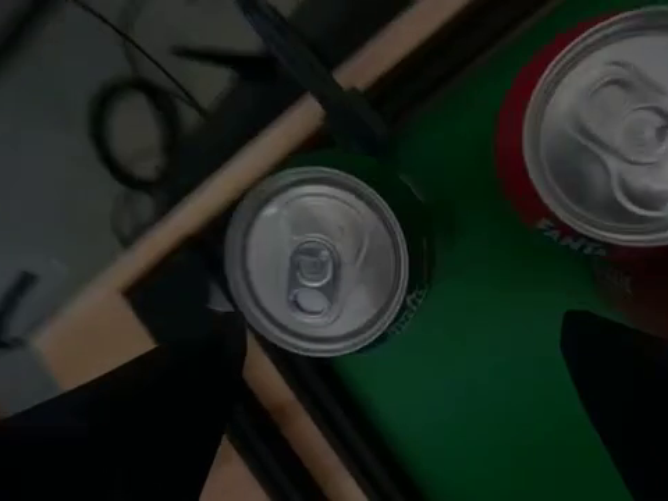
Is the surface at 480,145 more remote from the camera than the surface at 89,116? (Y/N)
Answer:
N
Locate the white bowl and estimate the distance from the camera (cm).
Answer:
I can't see the white bowl here.
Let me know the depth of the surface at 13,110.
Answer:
135 cm
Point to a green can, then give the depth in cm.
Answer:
315,260, 12 cm
